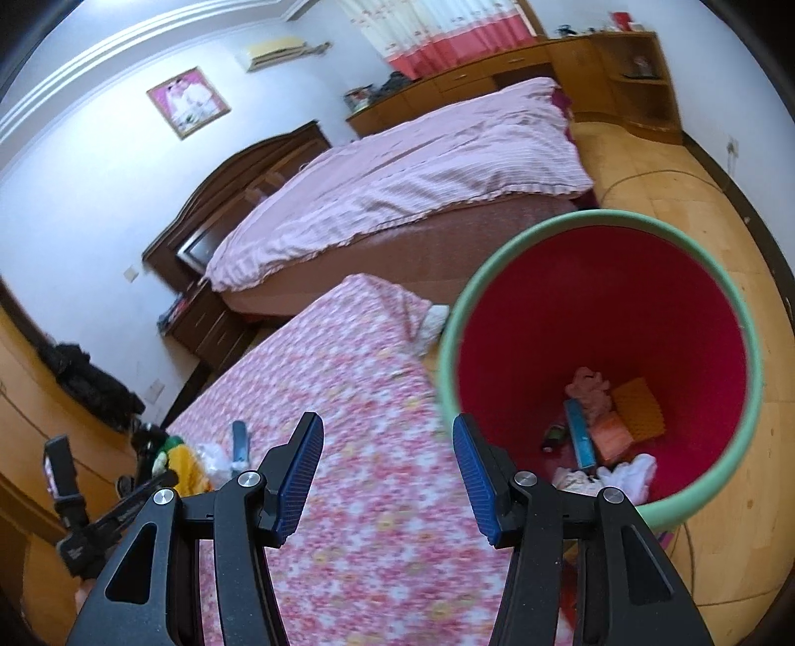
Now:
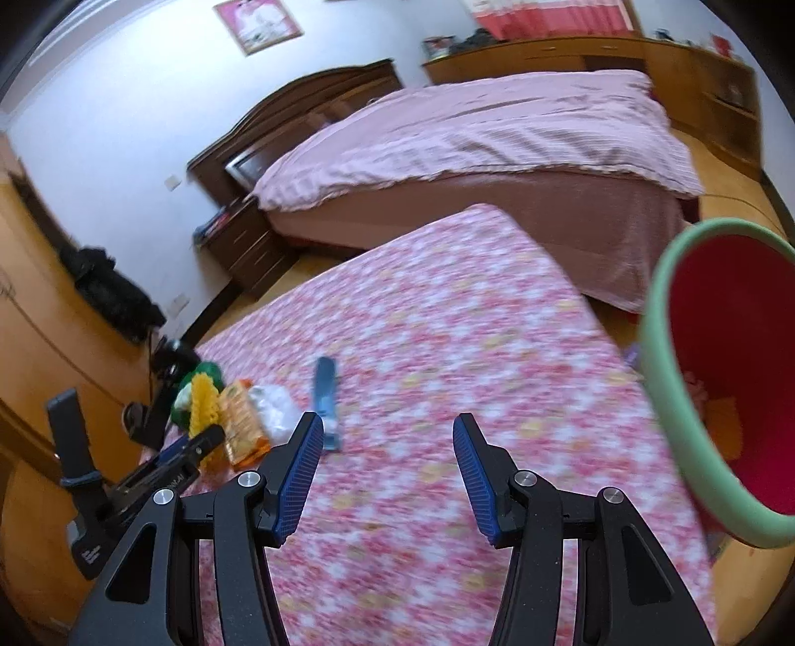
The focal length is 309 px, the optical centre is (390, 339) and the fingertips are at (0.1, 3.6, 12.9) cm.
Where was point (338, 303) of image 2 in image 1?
[252, 379]
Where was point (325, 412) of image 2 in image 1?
[241, 458]
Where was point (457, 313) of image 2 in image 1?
[316, 375]
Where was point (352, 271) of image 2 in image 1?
[262, 351]
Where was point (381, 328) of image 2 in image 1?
[274, 394]
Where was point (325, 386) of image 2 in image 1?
[242, 440]
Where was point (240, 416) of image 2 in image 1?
[199, 469]
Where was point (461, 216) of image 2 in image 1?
[335, 290]
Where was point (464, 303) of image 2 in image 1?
[322, 366]
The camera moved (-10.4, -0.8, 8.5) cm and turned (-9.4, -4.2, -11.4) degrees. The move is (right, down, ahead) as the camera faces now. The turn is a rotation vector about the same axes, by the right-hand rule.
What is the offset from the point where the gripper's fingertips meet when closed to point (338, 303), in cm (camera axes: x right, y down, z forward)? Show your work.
Match in image 1: (252, 379)
Lens distortion: too large to triangulate
Depth ≈ 31.4 cm
Right of the camera = (x − centre x) × depth / focal length = (338 − 390) × 31.4 / 309 = -5.3 cm
Down from the camera = (y − centre y) × depth / focal length = (303 − 339) × 31.4 / 309 = -3.7 cm
Offset = (right, down, depth) − fingertips = (-5.3, -3.7, 31.4) − (0.1, 3.6, 12.9) = (-5.4, -7.3, 18.5) cm
Would closing now pinch that exact spot? no
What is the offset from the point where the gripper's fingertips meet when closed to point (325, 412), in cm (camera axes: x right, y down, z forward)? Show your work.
Match in image 1: (241, 458)
Lens distortion: too large to triangulate
Depth ≈ 21.7 cm
Right of the camera ≈ -4.7 cm
Down from the camera ≈ 5.3 cm
Offset = (right, down, depth) − fingertips = (-4.7, 5.3, 21.7) − (0.1, 3.6, 12.9) = (-4.8, 1.7, 8.8) cm
Would closing now pinch that exact spot? no
